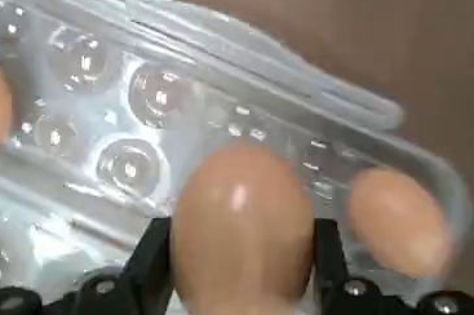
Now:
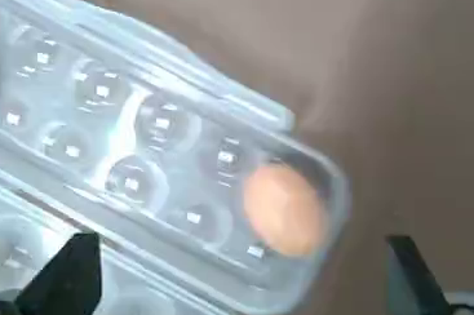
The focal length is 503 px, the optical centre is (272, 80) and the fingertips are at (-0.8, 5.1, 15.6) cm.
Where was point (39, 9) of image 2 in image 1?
[82, 5]
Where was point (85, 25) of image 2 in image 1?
[141, 20]
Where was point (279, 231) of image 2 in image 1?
[395, 246]
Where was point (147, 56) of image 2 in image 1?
[216, 52]
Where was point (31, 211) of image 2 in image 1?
[88, 244]
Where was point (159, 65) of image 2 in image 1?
[230, 62]
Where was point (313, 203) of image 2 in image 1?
[430, 211]
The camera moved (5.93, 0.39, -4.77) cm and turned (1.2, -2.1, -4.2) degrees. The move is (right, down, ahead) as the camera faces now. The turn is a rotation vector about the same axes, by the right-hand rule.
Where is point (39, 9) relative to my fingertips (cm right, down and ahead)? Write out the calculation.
Same point in image 1: (82, 5)
Lens distortion: small
Corrected for the turn = (82, 5) rotated by (-1.2, 2.1, 4.2) degrees = (109, 4)
Parallax in x = 109 - 39 = 70 px
Pixels from centre = 109 - 272 = -163 px
Depth = (focal length * move right - pixels from centre * move ahead) / parallax = (503 * 5.93 - (-163) * (-4.77)) / 70 = (2982.79 - 777.51) / 70 = 2205.28 / 70 = 31.5 cm
Right of the camera = (x - centre x) * depth / focal length = (39 - 272) * 31.5 / 503 = -14.6 cm
Down from the camera = (y - centre y) * depth / focal length = (9 - 80) * 31.5 / 503 = -4.4 cm
Offset = (right, down, depth) - fingertips = (-14.6, -4.4, 31.5) - (-0.8, 5.1, 15.6) = (-13.8, -9.5, 15.9) cm
Between the fingers? no
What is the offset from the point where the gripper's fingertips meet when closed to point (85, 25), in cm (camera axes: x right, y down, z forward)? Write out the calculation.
Same point in image 1: (141, 20)
Lens distortion: small
Corrected for the turn = (141, 20) rotated by (-1.2, 2.1, 4.2) degrees = (165, 22)
Parallax in x = 165 - 85 = 80 px
Pixels from centre = 165 - 272 = -107 px
Depth = (focal length * move right - pixels from centre * move ahead) / parallax = (503 * 5.93 - (-107) * (-4.77)) / 80 = (2982.79 - 510.39) / 80 = 2472.4 / 80 = 30.9 cm
Right of the camera = (x - centre x) * depth / focal length = (85 - 272) * 30.9 / 503 = -11.5 cm
Down from the camera = (y - centre y) * depth / focal length = (25 - 80) * 30.9 / 503 = -3.4 cm
Offset = (right, down, depth) - fingertips = (-11.5, -3.4, 30.9) - (-0.8, 5.1, 15.6) = (-10.7, -8.5, 15.3) cm
Between the fingers? no
